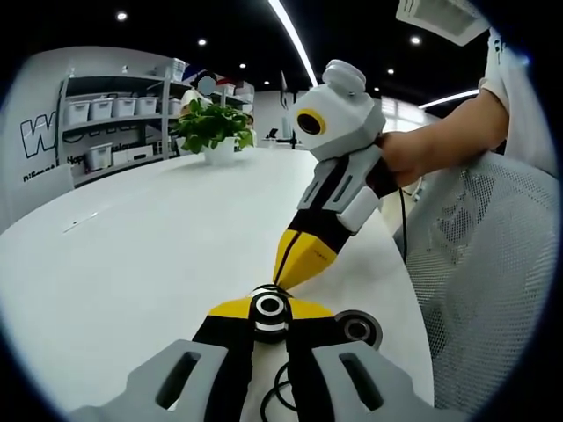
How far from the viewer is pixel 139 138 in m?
2.004

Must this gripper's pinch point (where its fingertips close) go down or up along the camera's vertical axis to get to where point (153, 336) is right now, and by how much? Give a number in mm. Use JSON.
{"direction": "down", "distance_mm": 35}

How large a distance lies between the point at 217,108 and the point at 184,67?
247.2 centimetres

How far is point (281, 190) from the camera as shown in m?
0.449

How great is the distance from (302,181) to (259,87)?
18.960 ft

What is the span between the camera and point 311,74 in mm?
3405

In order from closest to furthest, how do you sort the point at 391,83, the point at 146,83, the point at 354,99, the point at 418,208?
the point at 354,99 → the point at 418,208 → the point at 146,83 → the point at 391,83

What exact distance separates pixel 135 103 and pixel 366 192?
2.496 meters

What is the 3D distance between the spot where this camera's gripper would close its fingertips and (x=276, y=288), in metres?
0.023

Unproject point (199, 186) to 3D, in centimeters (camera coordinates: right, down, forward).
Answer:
(-20.8, -7.2, 45.9)

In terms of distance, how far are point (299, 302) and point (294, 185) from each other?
42.5 centimetres

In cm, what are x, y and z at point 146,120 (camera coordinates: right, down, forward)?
(-160.7, -115.0, 163.8)

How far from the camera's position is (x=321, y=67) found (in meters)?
3.554

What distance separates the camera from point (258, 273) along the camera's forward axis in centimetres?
18.0

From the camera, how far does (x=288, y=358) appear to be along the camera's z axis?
9.8cm

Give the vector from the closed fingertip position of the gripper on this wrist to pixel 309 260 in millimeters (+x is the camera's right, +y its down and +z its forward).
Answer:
(18, -26, 10)

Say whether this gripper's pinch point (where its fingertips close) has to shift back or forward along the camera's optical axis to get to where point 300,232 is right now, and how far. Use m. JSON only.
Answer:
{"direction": "forward", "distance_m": 0.030}

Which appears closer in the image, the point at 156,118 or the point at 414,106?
the point at 156,118

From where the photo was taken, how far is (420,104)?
379.5cm

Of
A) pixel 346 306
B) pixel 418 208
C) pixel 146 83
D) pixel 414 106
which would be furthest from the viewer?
pixel 414 106

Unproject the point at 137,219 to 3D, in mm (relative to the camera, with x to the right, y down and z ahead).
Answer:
(-254, 10, 268)

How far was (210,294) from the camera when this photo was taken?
0.147 metres

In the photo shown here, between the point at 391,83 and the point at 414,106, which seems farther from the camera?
the point at 414,106

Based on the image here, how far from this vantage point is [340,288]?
0.162m

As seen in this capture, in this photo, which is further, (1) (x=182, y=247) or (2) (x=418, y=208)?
(2) (x=418, y=208)

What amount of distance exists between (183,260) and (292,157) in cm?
104.7

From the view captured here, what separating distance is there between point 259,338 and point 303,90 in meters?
6.224
